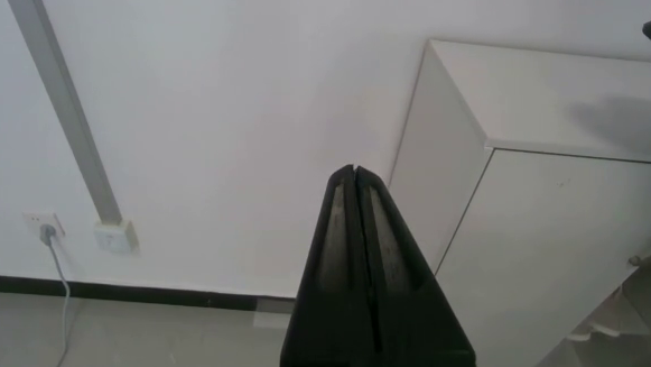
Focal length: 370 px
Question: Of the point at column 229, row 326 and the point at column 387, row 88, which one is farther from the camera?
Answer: the point at column 229, row 326

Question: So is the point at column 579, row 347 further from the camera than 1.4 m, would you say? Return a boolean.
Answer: false

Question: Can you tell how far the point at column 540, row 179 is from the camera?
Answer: 0.332 m

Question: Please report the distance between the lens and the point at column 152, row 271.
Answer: 0.866 m

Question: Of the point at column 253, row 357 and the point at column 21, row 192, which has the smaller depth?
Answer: the point at column 21, row 192

